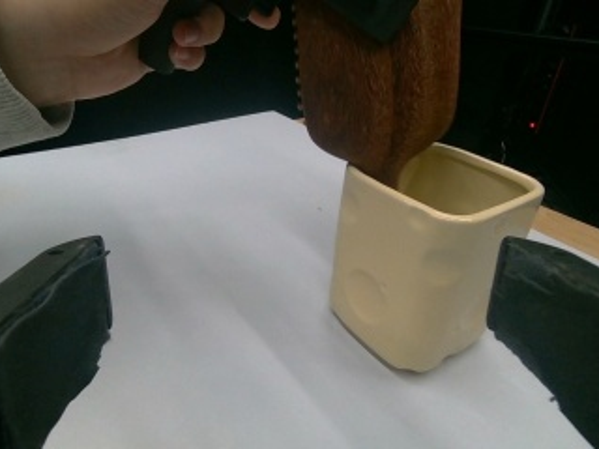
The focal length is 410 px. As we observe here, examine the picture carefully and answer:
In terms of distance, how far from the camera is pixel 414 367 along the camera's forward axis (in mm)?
236

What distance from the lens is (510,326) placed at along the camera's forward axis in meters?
0.089

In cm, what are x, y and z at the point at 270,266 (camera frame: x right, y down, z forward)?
(-2.4, 3.4, 32.6)

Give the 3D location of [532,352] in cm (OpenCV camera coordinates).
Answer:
(4.5, 2.5, 8.4)

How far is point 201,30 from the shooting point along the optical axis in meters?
0.209

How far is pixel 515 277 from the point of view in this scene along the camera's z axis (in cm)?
8.7

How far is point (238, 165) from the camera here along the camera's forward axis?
19.22 inches

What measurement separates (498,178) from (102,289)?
224mm

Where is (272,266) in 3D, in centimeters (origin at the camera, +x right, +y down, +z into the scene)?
(-2.2, 3.4, 32.6)

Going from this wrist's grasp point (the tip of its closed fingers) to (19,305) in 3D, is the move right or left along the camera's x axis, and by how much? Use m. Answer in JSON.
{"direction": "left", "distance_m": 0.041}

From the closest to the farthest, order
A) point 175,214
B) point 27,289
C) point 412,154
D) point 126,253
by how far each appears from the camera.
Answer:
1. point 27,289
2. point 412,154
3. point 126,253
4. point 175,214

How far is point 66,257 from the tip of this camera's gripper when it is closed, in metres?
0.058

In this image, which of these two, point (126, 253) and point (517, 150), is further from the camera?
point (517, 150)

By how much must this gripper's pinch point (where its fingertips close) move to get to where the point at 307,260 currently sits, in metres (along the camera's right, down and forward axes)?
(0.008, 0.023, 0.223)

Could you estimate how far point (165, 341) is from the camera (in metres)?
0.252

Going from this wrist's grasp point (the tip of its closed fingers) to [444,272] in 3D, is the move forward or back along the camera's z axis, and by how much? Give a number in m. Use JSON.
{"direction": "forward", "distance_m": 0.088}

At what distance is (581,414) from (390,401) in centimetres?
16.9

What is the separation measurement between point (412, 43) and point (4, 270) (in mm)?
322

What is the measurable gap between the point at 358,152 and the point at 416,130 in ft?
0.102

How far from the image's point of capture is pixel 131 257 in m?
0.322

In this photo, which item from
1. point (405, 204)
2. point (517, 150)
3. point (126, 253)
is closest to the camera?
point (405, 204)

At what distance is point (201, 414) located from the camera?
0.696 feet

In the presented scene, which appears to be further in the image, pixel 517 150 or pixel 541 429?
pixel 517 150

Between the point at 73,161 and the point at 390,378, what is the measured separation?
1.402 feet

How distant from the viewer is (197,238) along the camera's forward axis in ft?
1.152

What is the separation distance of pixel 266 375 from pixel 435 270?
113 millimetres
